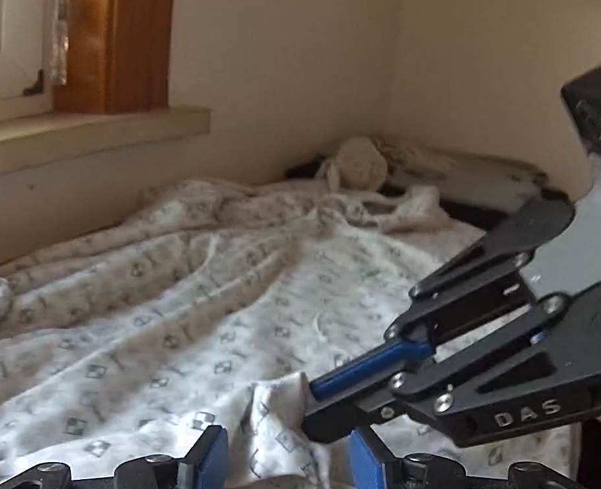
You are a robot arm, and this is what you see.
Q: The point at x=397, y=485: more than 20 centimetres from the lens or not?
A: No.
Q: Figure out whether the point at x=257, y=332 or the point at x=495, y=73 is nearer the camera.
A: The point at x=257, y=332 is in front.
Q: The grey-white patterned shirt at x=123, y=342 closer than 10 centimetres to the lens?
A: No.
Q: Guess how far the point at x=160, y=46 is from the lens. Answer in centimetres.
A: I'd estimate 45.6 centimetres.
